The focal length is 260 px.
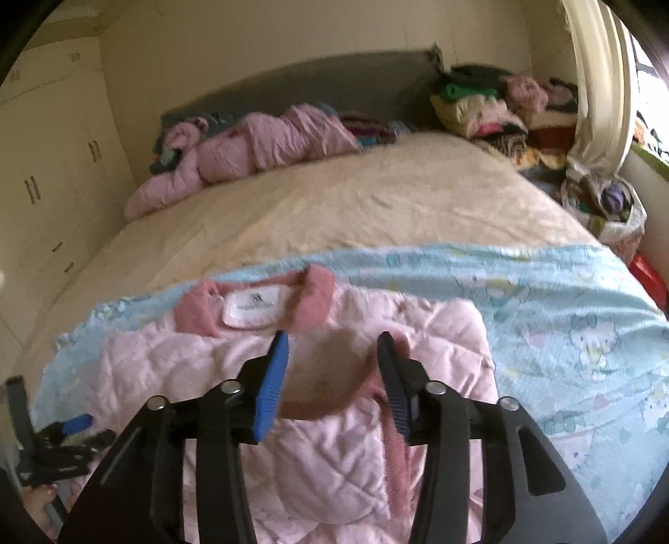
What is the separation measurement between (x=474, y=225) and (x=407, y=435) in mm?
506

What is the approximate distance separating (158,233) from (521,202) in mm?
1215

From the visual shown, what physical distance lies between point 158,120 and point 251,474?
8.568 feet

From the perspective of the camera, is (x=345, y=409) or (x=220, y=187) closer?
(x=345, y=409)

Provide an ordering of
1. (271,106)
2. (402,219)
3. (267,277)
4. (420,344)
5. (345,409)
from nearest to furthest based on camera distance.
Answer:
(345,409) → (420,344) → (267,277) → (402,219) → (271,106)

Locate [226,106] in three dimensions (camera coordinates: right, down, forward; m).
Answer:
(-0.774, -1.225, 1.463)

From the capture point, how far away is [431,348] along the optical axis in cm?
21.6

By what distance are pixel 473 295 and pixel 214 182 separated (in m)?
1.282

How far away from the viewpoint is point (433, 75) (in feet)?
4.040

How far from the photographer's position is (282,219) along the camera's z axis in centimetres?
62.5

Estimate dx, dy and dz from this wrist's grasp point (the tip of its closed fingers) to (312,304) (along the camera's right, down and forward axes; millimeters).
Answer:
(-26, 0, 181)

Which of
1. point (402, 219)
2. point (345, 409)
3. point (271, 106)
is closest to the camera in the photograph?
point (345, 409)

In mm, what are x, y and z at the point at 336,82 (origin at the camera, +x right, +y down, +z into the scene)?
(24, -1274, 1356)

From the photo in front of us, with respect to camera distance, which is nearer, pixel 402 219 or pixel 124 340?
pixel 124 340

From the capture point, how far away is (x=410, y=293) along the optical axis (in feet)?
1.093

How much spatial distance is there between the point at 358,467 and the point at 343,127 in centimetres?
109.4

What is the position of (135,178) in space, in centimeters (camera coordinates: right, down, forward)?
(-207.5, -100.9, 197.6)

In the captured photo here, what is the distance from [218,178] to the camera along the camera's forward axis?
1.136 metres

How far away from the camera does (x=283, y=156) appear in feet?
3.466

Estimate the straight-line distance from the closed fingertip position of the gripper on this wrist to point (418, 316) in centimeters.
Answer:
14.7

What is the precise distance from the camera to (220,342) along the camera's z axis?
0.794ft

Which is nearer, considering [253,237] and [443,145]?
[253,237]

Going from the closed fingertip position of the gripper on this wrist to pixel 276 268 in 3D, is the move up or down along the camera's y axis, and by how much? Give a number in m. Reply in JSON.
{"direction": "up", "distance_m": 0.046}

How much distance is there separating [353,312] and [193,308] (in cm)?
22.7

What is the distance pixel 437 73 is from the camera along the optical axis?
1.219 meters

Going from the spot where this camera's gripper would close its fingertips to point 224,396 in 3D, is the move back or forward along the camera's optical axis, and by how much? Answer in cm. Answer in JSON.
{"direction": "back", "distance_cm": 6.1}

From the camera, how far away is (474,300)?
0.307 meters
